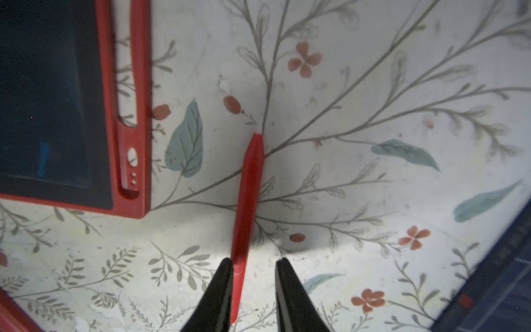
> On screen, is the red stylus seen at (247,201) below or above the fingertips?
In the photo, the red stylus seen at (247,201) is above the fingertips.
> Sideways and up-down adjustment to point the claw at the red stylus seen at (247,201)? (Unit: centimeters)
0.5 cm left and 3.3 cm up, roughly.
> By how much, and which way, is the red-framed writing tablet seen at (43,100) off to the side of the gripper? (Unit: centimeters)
8.9 cm left or so.
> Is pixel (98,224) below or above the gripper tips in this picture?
In the picture, pixel (98,224) is above the gripper tips.
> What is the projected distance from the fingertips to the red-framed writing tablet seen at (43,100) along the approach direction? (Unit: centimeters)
Still 1.6 cm.
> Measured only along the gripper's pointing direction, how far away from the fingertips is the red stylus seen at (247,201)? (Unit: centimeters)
That'd be 0.9 cm.
